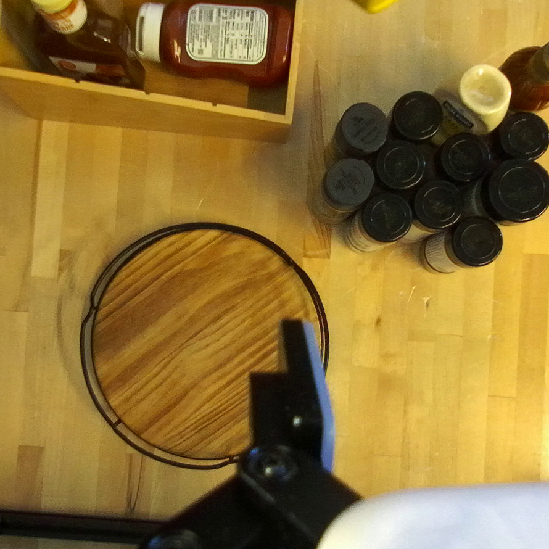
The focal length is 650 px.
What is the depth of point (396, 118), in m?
0.56
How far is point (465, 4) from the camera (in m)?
0.68
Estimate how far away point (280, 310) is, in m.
0.65
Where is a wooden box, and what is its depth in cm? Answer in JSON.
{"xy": [211, 107], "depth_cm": 59.5}
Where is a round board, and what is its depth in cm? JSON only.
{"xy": [195, 294], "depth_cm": 64.8}
